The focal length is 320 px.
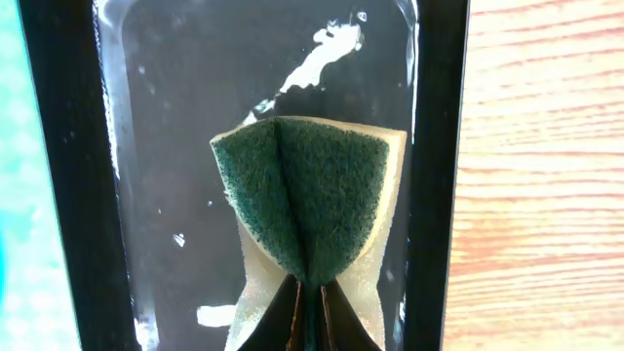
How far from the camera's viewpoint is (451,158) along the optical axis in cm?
14.9

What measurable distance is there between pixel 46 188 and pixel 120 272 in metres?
0.066

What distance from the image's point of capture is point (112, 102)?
0.570 ft

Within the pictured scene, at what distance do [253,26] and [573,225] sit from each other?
23.0cm

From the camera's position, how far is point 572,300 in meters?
0.211

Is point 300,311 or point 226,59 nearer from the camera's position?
point 300,311

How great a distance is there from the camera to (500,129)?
18.6 centimetres

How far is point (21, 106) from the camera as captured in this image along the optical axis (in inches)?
6.89

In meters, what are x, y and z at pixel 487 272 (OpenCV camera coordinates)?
(0.117, 0.064, 0.205)

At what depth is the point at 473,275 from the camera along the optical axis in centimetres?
20.5

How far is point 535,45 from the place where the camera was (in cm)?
17.7

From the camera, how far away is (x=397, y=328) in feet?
0.679

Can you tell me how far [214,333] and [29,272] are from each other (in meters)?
0.120

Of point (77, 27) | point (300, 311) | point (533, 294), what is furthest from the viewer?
point (533, 294)

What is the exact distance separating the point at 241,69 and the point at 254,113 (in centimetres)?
2.5

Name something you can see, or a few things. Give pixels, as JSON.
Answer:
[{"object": "green sponge", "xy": [312, 185]}]

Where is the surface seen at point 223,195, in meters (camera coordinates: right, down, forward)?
(-0.050, 0.013, 0.187)

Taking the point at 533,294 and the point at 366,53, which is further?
the point at 533,294
